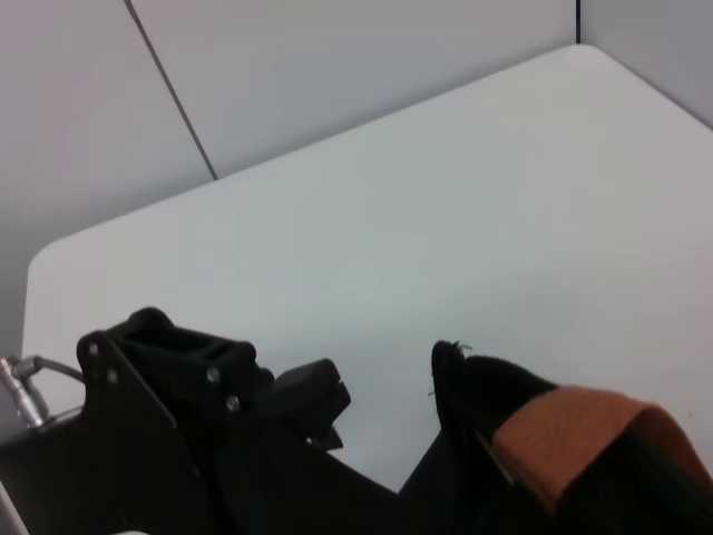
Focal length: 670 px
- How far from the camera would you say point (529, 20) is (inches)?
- It's roughly 26.8 inches from the lens.
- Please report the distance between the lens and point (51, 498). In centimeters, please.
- It's about 22.5 centimeters away.
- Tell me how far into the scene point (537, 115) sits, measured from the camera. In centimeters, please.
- It's about 64.0 centimeters away.
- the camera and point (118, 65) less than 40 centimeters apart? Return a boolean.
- False
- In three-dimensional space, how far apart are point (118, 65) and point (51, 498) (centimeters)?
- Roughly 45.9 centimeters.
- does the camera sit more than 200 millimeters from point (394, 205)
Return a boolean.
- True
